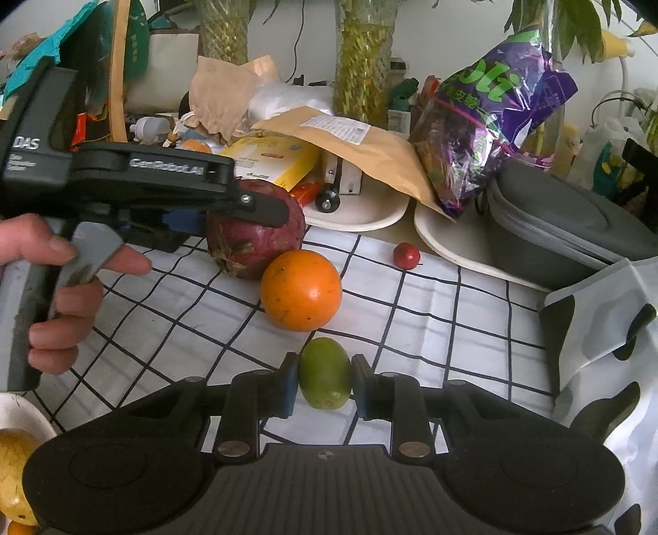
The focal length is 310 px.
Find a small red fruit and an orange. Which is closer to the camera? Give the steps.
Small red fruit: at (406, 255), depth: about 24.1 cm
Orange: at (301, 290), depth: about 17.8 cm
Comparison: 17.8 < 24.1
Answer: orange
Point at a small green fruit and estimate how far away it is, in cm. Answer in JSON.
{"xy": [325, 373], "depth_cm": 13.0}
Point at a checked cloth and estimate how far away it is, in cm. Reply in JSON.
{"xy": [432, 313], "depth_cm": 21.6}
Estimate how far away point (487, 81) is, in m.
0.206
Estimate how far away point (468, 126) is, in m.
0.234
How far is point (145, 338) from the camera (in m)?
0.198
